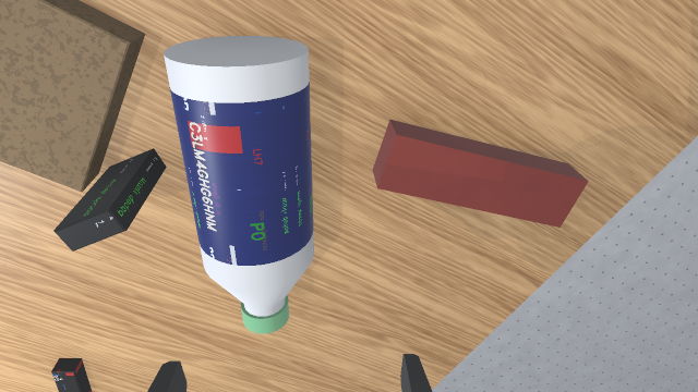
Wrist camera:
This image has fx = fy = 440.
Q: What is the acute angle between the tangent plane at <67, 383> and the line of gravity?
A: About 90 deg
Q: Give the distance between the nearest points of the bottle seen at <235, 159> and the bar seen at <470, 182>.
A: About 0.04m
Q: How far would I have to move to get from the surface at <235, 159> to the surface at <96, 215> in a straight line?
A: About 0.07m
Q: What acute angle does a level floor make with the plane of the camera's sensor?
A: About 31 deg
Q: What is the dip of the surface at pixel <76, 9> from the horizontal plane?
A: About 90 deg
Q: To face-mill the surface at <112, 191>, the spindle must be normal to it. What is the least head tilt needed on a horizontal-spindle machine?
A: About 0 deg
